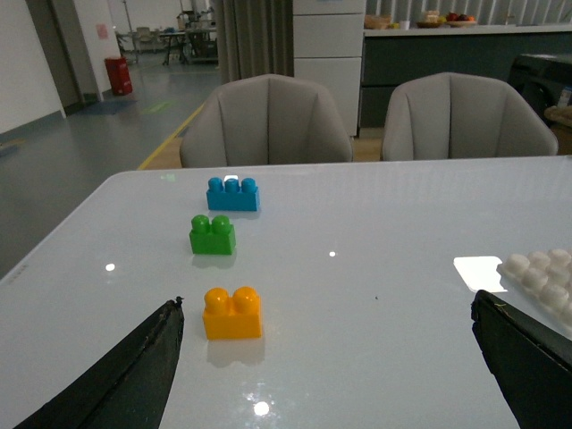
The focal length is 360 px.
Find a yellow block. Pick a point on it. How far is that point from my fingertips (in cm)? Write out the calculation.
Where the fingertips would meet: pixel (317, 294), depth: about 10.2 cm
Yellow block: pixel (233, 313), depth: about 39.6 cm
Ahead = object depth - fingertip depth = 39.6 - 10.2 = 29.4 cm
Right of the fingertips: about -6.7 cm
Down from the fingertips: about 8.2 cm
Straight-line distance = sqrt(ahead^2 + right^2 + down^2) = sqrt(29.4^2 + (-6.7)^2 + 8.2^2) = 31.2 cm
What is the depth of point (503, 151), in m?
0.961
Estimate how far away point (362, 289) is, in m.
0.485
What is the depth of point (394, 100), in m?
0.953
